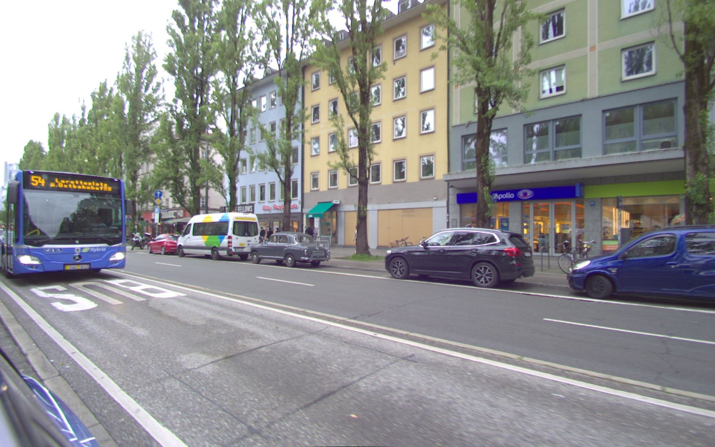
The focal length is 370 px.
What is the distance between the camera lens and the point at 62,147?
73228mm

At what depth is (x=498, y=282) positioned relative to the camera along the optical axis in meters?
10.1

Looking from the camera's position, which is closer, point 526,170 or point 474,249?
point 474,249

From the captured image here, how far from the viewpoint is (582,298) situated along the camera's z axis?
28.3 ft

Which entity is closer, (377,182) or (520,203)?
(520,203)

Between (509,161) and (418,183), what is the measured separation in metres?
6.09

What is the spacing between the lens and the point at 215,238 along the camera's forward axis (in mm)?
20317

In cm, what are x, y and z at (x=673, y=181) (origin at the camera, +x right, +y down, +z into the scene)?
(1390, -172, 1605)

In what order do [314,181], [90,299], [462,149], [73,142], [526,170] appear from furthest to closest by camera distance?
[73,142]
[314,181]
[462,149]
[526,170]
[90,299]

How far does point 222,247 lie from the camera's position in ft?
65.2

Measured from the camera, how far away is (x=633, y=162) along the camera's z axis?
15.8m

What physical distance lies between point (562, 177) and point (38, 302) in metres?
20.7

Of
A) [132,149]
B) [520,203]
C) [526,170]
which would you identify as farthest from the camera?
[132,149]

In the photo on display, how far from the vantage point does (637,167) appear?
1621cm

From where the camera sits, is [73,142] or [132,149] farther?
[73,142]

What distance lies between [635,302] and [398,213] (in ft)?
59.3

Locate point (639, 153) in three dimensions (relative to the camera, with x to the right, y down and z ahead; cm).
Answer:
(1195, -279, 1544)

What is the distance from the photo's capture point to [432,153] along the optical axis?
24282 mm

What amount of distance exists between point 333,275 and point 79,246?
25.4 feet

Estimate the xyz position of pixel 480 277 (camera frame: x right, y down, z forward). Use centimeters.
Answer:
(359, 150, 1034)

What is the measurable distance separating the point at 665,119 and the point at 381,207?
634 inches

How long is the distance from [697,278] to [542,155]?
13487 mm

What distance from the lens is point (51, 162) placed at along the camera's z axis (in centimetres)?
7084
